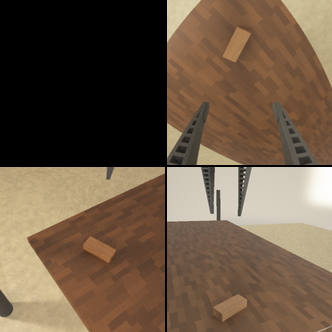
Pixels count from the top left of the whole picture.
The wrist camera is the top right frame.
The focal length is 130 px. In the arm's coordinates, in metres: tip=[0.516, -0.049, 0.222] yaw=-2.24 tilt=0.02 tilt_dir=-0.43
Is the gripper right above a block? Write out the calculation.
Block: at (236, 44)
Going straight down, the gripper lands at: (241, 41)
Gap right in the picture ≈ -0.014 m
Gap up in the picture ≈ -0.006 m
Picture right, in the arm's axes = (cos(yaw), sin(yaw)) = (cos(-2.24), sin(-2.24)) = (-0.620, -0.784)
Picture up, in the arm's axes = (-sin(yaw), cos(yaw)) = (0.784, -0.620)
Move = gap right * picture right + gap up * picture up = -0.014 * (-0.620, -0.784) + (-0.006) * (0.784, -0.620) = (0.004, 0.015) m
New position = tip + move = (0.516, -0.049) + (0.004, 0.015) = (0.520, -0.034) m
Length of the move = sqrt(0.004^2 + 0.015^2) = 0.016 m
Lined up (within 0.02 m)? 0.016 < 0.02, so yes
